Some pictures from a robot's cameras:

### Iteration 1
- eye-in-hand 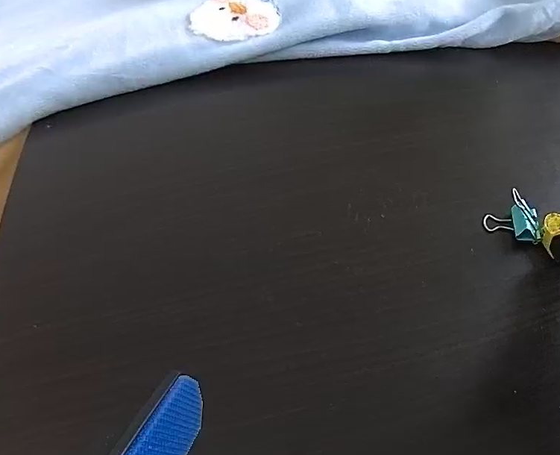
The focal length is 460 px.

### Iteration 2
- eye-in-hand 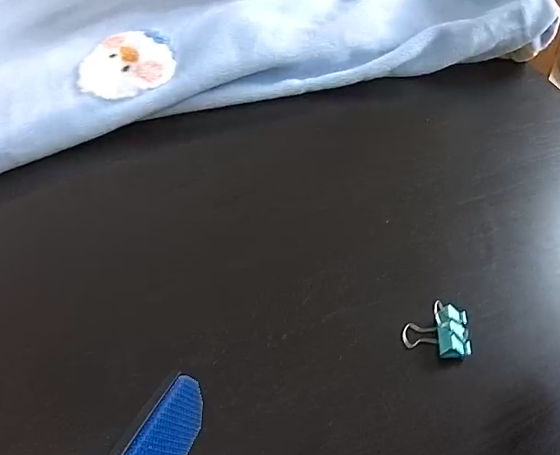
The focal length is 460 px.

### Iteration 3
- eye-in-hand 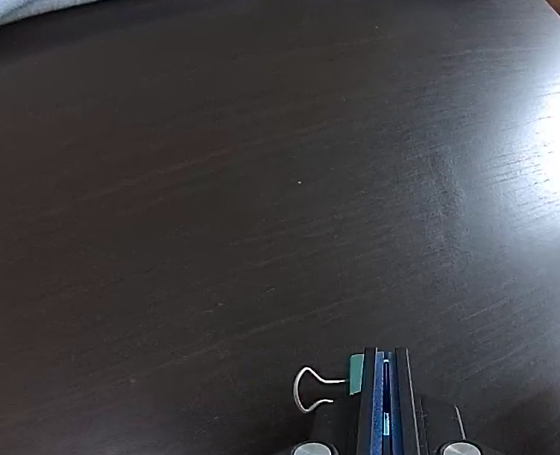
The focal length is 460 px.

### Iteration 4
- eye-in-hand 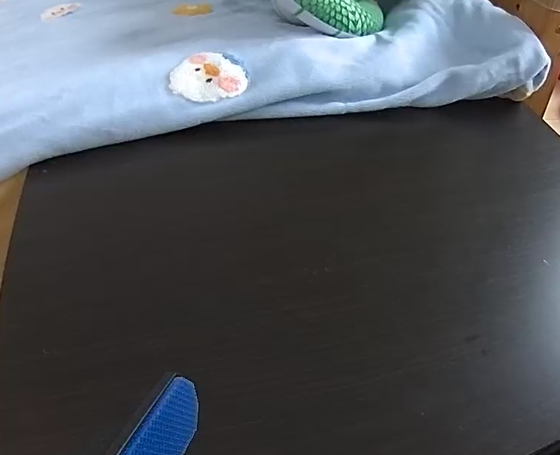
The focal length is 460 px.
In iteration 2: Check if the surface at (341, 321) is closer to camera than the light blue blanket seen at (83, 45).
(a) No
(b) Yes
(b)
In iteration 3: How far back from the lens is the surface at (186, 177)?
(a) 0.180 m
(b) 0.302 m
(a)
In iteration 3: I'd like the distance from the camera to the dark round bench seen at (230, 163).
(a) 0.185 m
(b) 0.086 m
(a)
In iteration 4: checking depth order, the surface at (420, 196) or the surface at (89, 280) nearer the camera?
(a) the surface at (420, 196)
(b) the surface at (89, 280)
(b)
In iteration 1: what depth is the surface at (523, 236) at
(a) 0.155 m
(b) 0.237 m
(b)
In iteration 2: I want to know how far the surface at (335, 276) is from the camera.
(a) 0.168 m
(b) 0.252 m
(b)
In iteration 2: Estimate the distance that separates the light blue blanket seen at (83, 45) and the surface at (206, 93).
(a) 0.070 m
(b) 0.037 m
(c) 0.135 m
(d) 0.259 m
(c)
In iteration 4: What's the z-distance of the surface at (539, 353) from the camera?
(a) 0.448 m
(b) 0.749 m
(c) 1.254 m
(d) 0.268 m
(d)
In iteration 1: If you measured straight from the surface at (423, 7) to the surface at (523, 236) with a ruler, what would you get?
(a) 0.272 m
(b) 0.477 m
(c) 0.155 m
(a)
